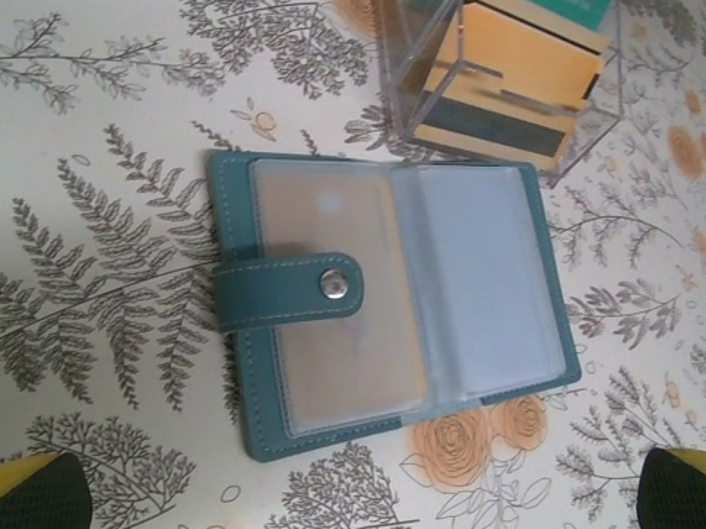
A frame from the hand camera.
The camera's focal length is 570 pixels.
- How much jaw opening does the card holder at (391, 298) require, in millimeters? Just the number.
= 98
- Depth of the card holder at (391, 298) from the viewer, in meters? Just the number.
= 0.211
